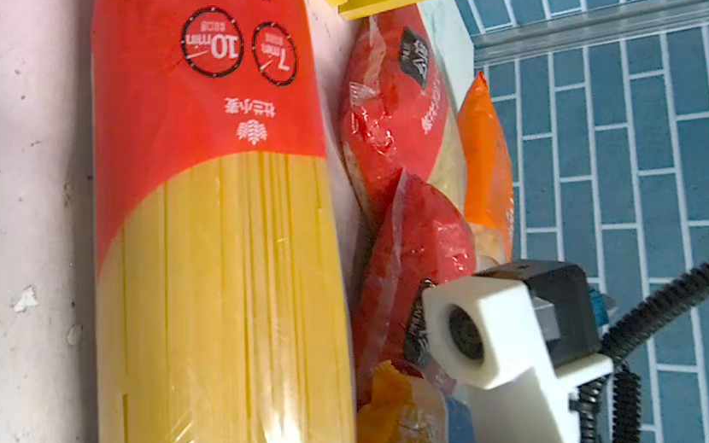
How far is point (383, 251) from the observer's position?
39.4cm

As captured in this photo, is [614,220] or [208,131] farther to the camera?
[614,220]

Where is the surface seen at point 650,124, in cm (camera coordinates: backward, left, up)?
(-84.6, -34.5, 11.6)

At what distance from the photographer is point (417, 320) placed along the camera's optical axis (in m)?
0.39

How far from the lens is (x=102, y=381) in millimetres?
164

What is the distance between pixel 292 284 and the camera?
0.19 m

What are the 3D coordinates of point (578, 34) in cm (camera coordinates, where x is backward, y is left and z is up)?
(-88.4, -28.2, 23.8)

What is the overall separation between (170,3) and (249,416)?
0.409 ft

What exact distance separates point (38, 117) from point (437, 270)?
0.28 meters

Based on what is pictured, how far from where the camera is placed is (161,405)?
0.16 meters

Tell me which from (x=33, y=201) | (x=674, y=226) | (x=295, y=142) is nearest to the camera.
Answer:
(x=33, y=201)

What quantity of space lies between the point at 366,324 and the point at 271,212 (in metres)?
0.21

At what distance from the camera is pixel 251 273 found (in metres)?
0.18

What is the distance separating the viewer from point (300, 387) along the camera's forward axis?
186 mm

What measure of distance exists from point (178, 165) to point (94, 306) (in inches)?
2.33

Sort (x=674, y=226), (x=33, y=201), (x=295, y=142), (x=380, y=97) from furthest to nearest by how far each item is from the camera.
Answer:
(x=674, y=226)
(x=380, y=97)
(x=295, y=142)
(x=33, y=201)

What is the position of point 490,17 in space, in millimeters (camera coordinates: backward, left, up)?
(-886, -175, 269)

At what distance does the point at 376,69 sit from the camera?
38.7cm

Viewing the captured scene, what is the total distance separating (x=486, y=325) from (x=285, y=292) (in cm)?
6.1

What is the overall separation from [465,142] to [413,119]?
9.45 inches

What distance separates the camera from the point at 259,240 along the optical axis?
0.595ft

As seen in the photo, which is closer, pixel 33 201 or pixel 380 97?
pixel 33 201

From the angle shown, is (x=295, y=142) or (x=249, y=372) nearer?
(x=249, y=372)
